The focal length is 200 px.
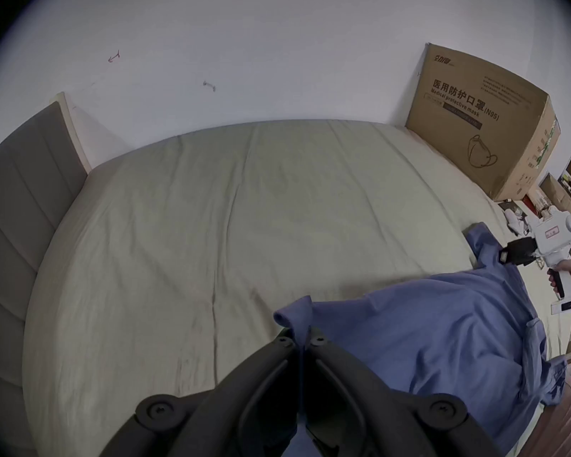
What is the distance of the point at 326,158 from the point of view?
508 millimetres

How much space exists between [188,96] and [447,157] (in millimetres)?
1057

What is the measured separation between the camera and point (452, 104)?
1.818 ft

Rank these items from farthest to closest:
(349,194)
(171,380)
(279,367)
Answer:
(349,194)
(171,380)
(279,367)

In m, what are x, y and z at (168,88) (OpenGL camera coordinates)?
(-0.416, 0.497, -0.534)

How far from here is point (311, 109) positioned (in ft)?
2.440

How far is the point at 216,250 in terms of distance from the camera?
303 mm

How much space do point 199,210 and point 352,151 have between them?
447 mm

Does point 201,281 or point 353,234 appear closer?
point 201,281

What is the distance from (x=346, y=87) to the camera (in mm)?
692

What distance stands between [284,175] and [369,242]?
23.7 centimetres

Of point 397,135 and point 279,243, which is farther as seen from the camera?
point 397,135

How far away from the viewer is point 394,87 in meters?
0.710

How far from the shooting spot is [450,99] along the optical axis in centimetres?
55.3

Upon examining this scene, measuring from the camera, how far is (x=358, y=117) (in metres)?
0.805

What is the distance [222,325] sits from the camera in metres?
0.225

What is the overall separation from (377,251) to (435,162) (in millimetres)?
563

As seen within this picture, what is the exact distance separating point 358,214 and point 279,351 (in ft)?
1.071

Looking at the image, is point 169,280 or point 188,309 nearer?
point 188,309

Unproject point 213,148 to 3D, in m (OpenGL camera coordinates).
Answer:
(-0.213, 0.237, -0.549)

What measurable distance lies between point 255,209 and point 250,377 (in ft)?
1.055

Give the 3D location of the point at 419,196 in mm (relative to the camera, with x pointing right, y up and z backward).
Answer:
(325, 85, -421)

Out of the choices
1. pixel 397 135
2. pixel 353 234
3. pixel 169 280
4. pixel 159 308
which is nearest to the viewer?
pixel 159 308
